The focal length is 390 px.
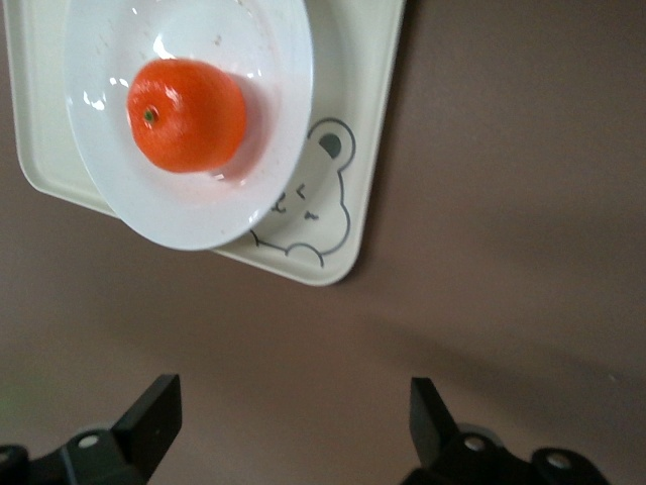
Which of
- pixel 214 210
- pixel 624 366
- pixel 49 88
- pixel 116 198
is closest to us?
pixel 624 366

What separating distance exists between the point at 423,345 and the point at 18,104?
1.457 feet

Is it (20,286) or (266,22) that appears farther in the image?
(20,286)

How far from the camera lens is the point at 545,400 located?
23.0cm

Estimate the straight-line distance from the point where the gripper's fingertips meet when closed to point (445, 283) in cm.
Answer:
12.1

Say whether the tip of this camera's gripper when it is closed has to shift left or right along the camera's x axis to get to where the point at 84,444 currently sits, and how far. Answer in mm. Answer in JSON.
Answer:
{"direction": "left", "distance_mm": 53}

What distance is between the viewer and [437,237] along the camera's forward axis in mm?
239

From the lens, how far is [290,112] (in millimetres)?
251

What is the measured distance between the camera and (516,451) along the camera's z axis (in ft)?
0.801

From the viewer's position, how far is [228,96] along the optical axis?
0.251 m

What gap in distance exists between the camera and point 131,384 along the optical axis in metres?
0.409

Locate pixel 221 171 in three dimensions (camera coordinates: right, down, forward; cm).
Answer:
(-7.8, -5.4, 29.1)

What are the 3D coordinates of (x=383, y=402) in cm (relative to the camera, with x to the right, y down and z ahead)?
(4.1, 11.4, 28.0)

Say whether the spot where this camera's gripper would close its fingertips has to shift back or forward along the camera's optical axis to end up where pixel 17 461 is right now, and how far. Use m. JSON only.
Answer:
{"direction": "back", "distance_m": 0.066}

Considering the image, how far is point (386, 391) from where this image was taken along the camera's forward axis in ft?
0.908

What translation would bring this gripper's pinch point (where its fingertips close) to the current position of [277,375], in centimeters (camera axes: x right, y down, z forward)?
(-2.9, 4.7, 15.5)

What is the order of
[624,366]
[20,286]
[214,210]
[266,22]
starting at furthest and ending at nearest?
[20,286], [214,210], [266,22], [624,366]

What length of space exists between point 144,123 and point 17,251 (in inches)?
13.26

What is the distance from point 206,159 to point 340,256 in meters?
0.110

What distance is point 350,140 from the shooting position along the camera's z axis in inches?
9.80

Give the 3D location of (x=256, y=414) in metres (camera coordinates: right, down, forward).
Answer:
(-0.060, 0.148, 0.338)

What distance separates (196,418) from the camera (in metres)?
0.375

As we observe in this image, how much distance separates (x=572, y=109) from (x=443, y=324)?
14.0 centimetres

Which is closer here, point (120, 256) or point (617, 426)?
point (617, 426)

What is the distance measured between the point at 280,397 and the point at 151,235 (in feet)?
0.545

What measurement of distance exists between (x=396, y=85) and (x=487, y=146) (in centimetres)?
6.4

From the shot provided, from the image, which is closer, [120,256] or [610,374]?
[610,374]
